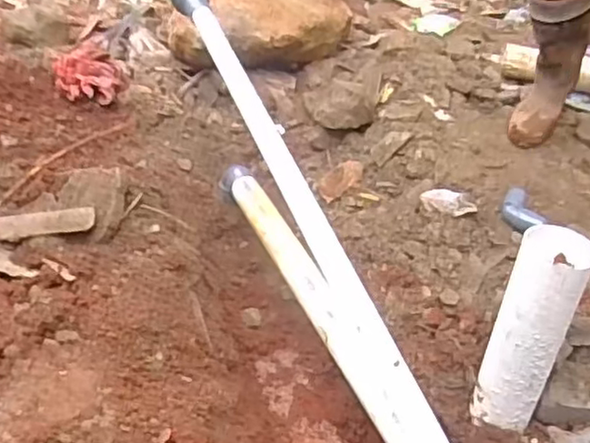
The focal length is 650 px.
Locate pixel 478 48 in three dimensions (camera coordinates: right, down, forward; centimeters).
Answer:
(53.8, -50.2, 188.6)

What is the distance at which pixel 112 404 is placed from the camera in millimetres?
839

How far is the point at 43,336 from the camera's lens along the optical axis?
3.023ft

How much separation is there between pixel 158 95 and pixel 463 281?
919 millimetres

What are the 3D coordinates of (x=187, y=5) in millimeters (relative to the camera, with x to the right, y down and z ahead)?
(-172, -351, 1093)

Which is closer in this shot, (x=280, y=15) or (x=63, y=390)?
(x=63, y=390)

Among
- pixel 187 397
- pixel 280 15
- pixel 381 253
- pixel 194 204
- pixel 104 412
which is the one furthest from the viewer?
pixel 280 15

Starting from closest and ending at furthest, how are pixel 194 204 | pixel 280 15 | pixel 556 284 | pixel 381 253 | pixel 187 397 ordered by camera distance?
pixel 556 284, pixel 187 397, pixel 381 253, pixel 194 204, pixel 280 15

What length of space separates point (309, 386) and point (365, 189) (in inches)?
16.77

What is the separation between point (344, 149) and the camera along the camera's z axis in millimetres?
1472

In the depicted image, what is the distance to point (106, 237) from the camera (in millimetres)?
1087

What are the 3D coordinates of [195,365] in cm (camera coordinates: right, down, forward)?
(-14.8, 21.6, 98.4)

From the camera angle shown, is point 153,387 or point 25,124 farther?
point 25,124

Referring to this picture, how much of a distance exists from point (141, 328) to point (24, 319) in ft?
0.534

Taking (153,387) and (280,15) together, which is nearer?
(153,387)

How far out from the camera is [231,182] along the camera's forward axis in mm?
1399

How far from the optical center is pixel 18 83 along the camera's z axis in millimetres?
1537

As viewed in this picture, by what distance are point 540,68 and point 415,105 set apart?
0.290 meters

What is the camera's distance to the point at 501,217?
3.838 feet

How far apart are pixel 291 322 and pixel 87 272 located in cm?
44.4

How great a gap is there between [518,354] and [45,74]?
125.7 cm

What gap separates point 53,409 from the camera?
84.8 cm

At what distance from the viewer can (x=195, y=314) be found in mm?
1051
